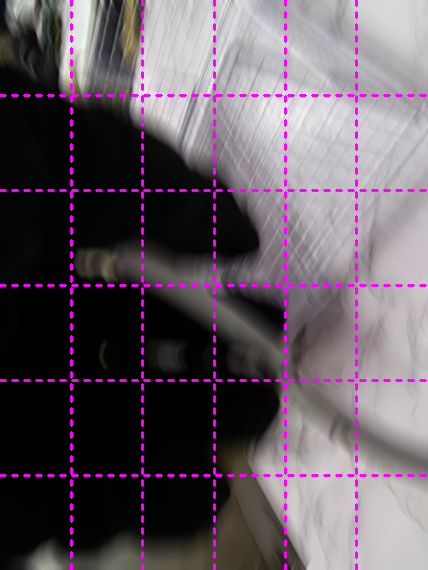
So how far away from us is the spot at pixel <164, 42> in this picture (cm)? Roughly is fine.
73 centimeters

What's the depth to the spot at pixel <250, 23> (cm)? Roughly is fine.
47 centimeters

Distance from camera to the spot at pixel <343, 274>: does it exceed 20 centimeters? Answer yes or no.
yes

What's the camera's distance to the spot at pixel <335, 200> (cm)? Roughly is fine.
35 centimeters

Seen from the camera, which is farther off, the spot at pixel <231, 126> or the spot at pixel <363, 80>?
the spot at pixel <231, 126>

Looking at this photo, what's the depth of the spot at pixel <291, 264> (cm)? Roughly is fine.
37 centimeters

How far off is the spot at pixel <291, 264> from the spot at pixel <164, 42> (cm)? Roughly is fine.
55 centimeters

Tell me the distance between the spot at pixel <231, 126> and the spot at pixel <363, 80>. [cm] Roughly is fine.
29 centimeters

